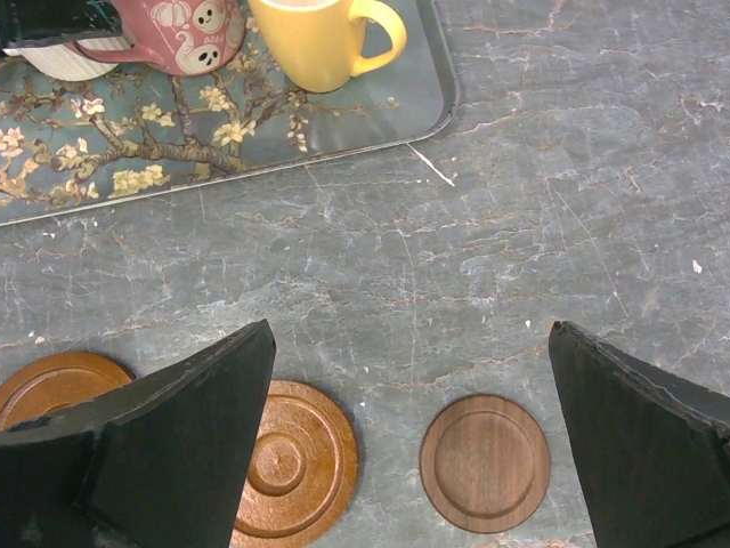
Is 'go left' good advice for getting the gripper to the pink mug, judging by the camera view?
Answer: yes
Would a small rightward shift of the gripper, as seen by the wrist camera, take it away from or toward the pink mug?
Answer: away from
